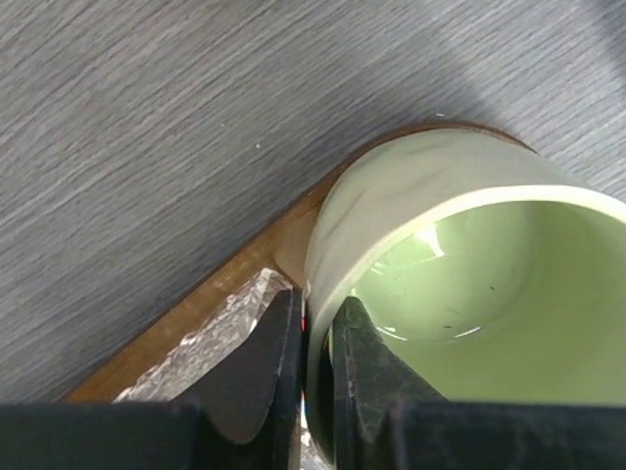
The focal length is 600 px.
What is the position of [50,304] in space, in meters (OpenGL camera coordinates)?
(-0.108, -0.029, -0.250)

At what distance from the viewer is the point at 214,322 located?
0.227 m

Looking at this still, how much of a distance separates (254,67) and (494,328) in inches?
5.00

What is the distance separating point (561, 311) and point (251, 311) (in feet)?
0.343

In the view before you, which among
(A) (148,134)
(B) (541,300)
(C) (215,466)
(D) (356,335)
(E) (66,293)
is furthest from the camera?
(E) (66,293)

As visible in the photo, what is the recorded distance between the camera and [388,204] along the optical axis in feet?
0.434

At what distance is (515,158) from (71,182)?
0.168 m

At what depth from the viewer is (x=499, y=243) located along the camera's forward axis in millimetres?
206

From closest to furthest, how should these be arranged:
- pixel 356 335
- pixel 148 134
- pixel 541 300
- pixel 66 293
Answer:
pixel 356 335 → pixel 541 300 → pixel 148 134 → pixel 66 293

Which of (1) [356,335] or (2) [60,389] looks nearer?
(1) [356,335]

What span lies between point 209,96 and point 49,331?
12.0cm

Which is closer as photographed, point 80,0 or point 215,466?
point 215,466

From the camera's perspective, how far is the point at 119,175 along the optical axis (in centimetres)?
23.3

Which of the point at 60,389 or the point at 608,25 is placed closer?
the point at 608,25

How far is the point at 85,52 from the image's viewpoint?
0.220 m

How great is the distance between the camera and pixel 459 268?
212 mm

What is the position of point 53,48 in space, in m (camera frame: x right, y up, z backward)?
(-0.095, 0.068, -0.220)

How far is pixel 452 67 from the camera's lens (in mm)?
217

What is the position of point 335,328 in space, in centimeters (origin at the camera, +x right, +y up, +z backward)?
(0.4, -1.8, -11.6)

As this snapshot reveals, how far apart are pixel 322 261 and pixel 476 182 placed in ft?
0.128

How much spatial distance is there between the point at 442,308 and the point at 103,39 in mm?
157

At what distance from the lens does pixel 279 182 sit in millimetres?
232

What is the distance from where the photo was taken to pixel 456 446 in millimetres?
33
